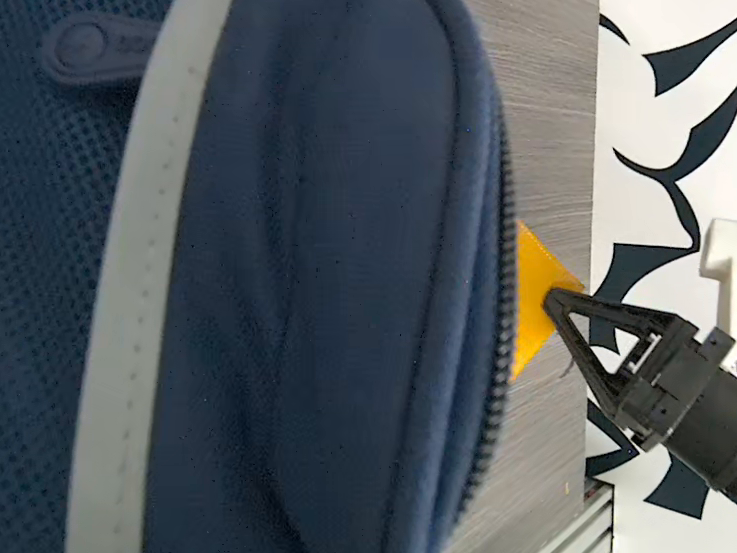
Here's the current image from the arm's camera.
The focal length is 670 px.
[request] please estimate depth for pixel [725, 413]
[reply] about 14.2 in
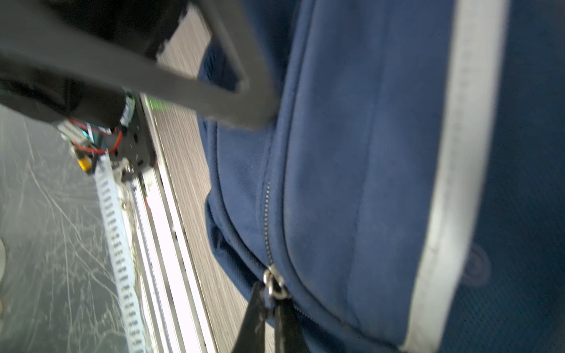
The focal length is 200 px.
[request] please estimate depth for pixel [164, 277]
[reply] about 10.3 in
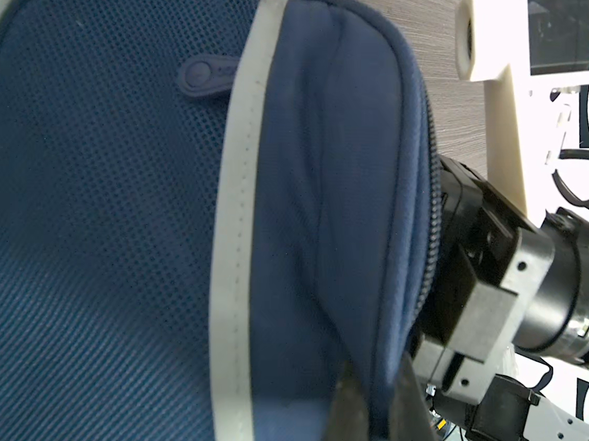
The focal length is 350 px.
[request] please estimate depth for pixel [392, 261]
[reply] about 3.0 in
